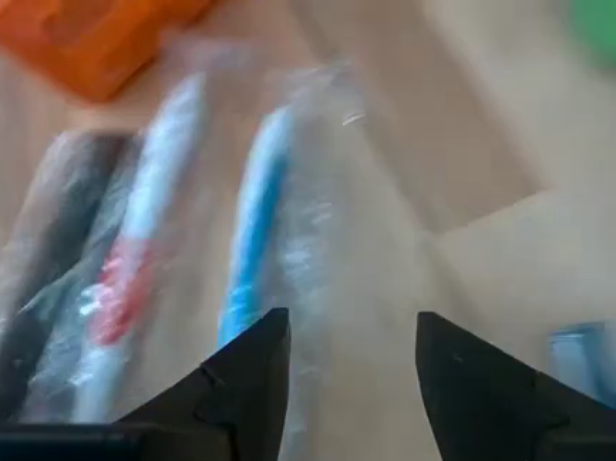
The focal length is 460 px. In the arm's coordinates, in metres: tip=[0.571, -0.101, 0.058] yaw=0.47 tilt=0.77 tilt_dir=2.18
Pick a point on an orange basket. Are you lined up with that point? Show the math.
Orange basket: at (86, 40)
Spot straight below the gripper: (355, 346)
Offset right in the picture ≈ -0.071 m
Offset up in the picture ≈ 0.085 m
Picture right, in the arm's axes = (cos(yaw), sin(yaw)) = (cos(0.47), sin(0.47)) = (0.892, 0.453)
Picture up, in the arm's axes = (-sin(yaw), cos(yaw)) = (-0.453, 0.892)
Move = offset right · picture right + offset up · picture up = -0.071 · (0.892, 0.453) + 0.085 · (-0.453, 0.892) = (-0.102, 0.044) m
New position = tip + move = (0.571, -0.101) + (-0.102, 0.044) = (0.469, -0.057) m
Length of the move = √((-0.102)² + 0.044²) = 0.111 m
Lined up (within 0.02 m)? 0.111 ≥ 0.02, so no
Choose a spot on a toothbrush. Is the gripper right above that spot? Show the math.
Toothbrush: at (269, 157)
Spot straight below the gripper: (355, 346)
Offset right in the picture ≈ -0.020 m
Offset up in the picture ≈ 0.051 m
Picture right, in the arm's axes = (cos(yaw), sin(yaw)) = (cos(0.47), sin(0.47)) = (0.892, 0.453)
Picture up, in the arm's axes = (-sin(yaw), cos(yaw)) = (-0.453, 0.892)
Move = offset right · picture right + offset up · picture up = -0.020 · (0.892, 0.453) + 0.051 · (-0.453, 0.892) = (-0.041, 0.036) m
New position = tip + move = (0.571, -0.101) + (-0.041, 0.036) = (0.530, -0.065) m
Length of the move = √((-0.041)² + 0.036²) = 0.055 m
Lined up (within 0.02 m)? 0.055 ≥ 0.02, so no
